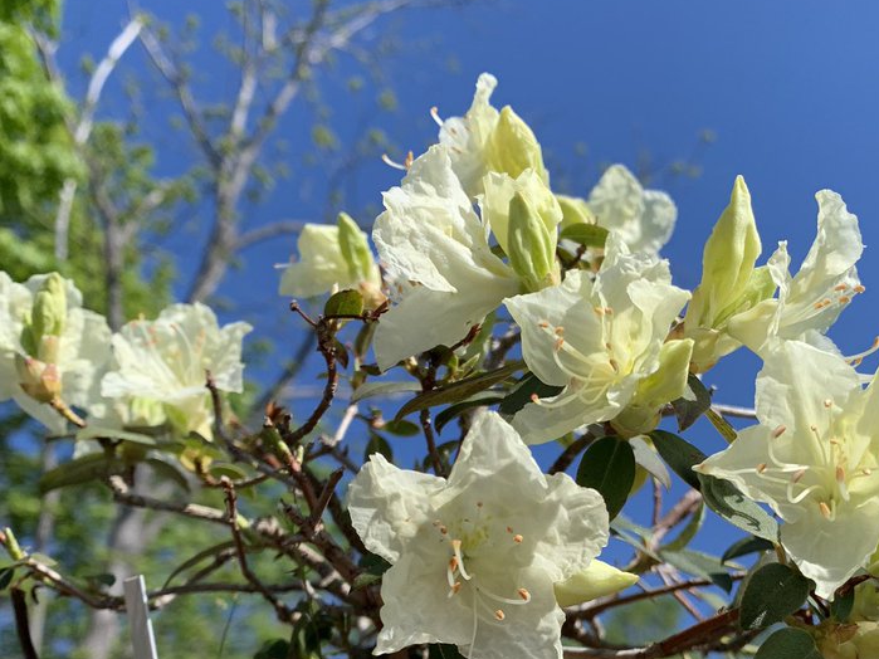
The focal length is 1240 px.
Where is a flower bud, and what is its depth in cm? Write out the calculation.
Location: (726, 279)
Endpoints: (702, 371), (745, 180)
Apparent size = √((745 - 702)² + (371 - 180)²) = 196 px
Real size ≈ 3.9 cm
Depth = focal length × real size / apparent size = 1240 × 3.9 / 196 = 24.7 cm
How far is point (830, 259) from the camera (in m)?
0.254
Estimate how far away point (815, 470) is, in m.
0.227
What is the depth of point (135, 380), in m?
0.316
